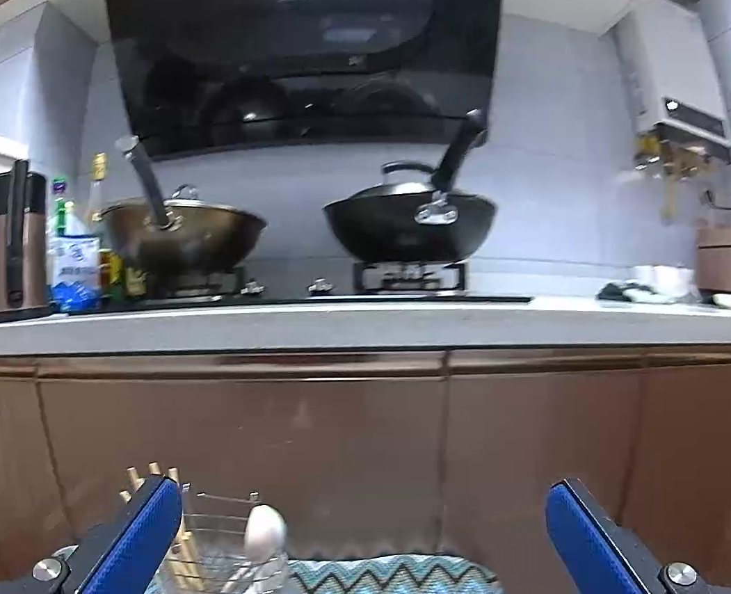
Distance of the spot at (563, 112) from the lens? 106.0 cm, roughly.
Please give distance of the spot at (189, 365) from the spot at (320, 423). Looks like 17.4 cm.
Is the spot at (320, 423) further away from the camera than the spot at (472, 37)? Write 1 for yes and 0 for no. 0
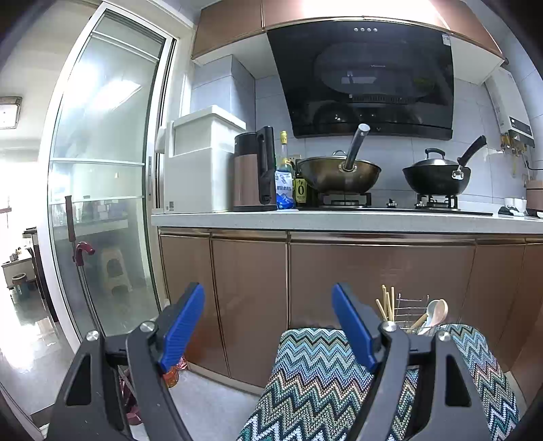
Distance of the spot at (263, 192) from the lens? 63.2 cm, roughly.
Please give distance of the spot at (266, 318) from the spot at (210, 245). Looks like 30.2 cm.
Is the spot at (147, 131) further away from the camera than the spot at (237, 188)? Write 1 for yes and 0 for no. 1
